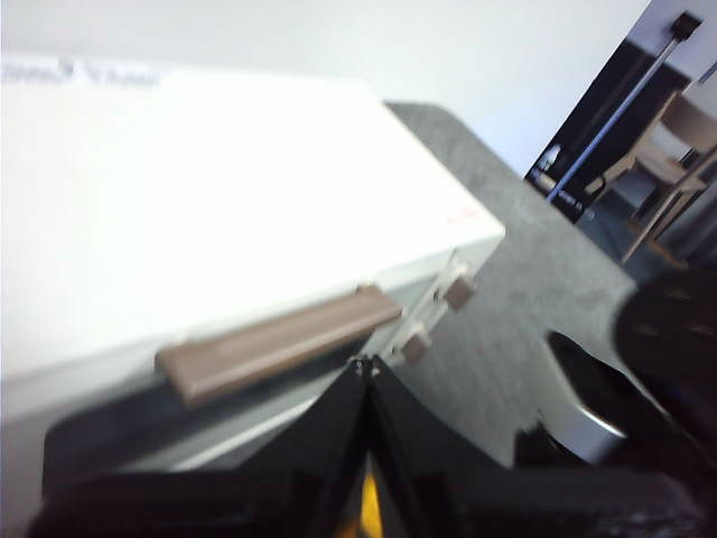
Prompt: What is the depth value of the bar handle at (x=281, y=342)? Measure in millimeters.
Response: Roughly 249 millimeters

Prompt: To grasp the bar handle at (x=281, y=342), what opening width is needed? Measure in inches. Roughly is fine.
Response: Roughly 1 inch

